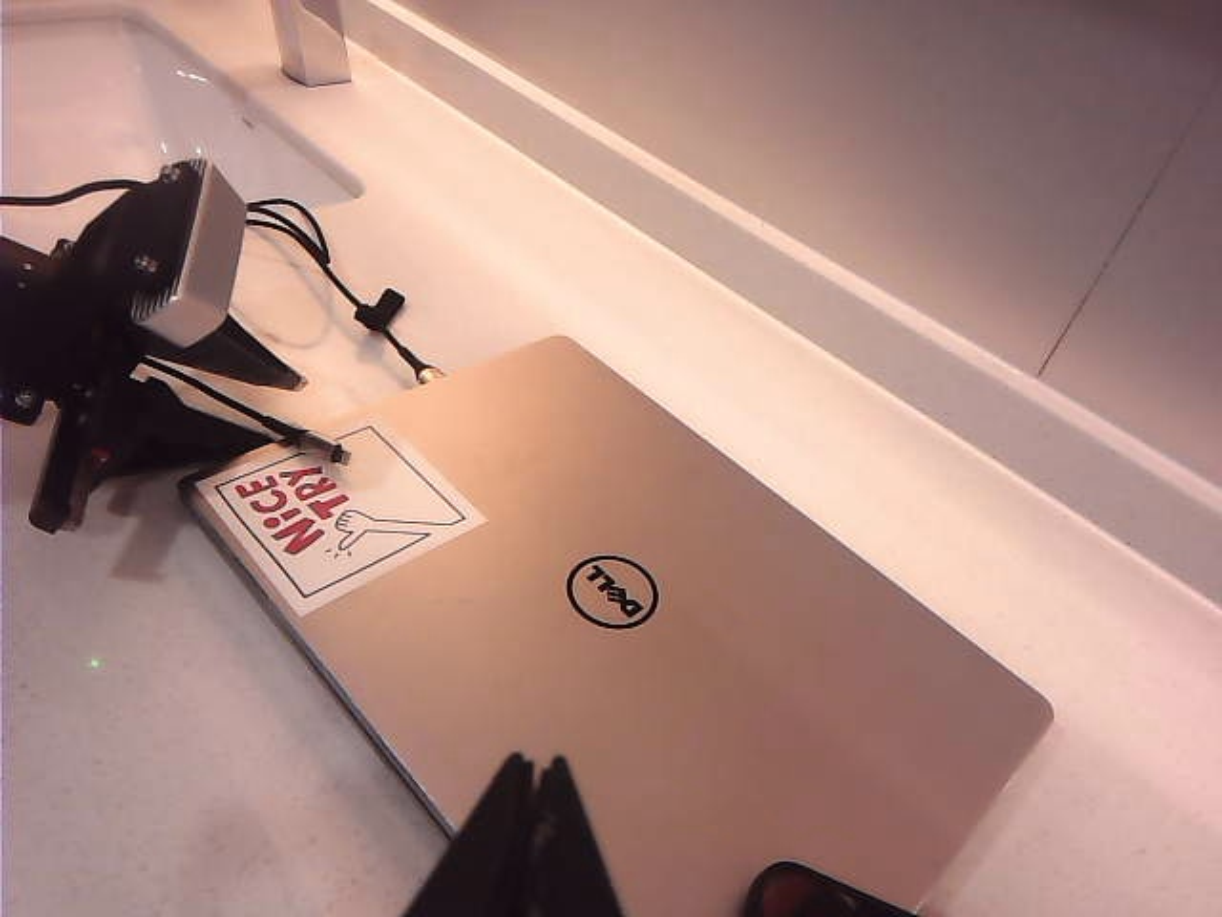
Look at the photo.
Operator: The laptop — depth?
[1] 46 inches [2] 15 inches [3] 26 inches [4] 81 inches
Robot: 2
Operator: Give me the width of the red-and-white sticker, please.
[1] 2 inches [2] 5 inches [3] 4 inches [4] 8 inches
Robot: 3
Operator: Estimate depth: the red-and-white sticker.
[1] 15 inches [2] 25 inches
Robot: 1
